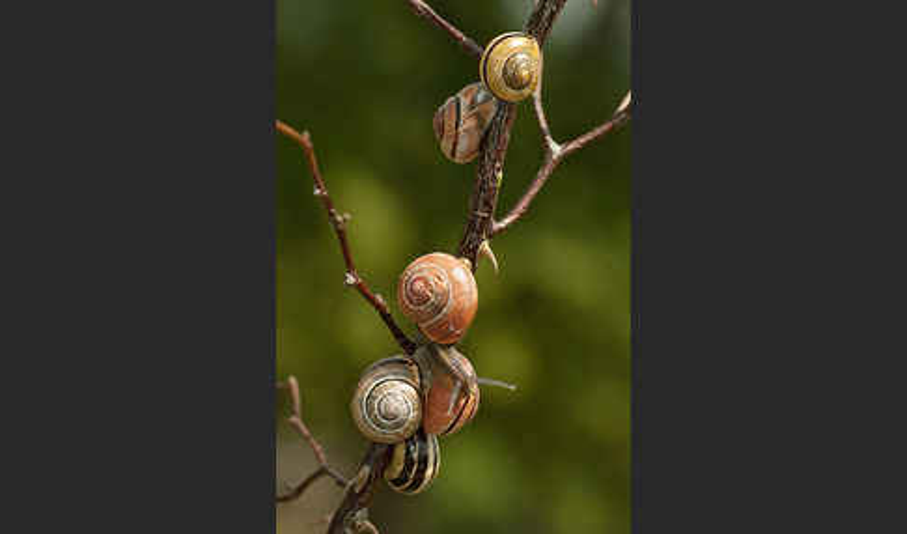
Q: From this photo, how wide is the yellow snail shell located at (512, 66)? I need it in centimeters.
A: 1.6 centimetres.
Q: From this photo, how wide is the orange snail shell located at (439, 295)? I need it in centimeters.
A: 1.8 centimetres.
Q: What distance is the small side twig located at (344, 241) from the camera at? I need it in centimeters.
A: 28.3 centimetres.
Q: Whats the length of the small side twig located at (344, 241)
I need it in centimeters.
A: 6.0 centimetres.
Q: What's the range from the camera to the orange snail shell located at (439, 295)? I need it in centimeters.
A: 28.7 centimetres.
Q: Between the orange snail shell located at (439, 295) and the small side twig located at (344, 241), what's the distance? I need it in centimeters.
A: 2.6 centimetres.
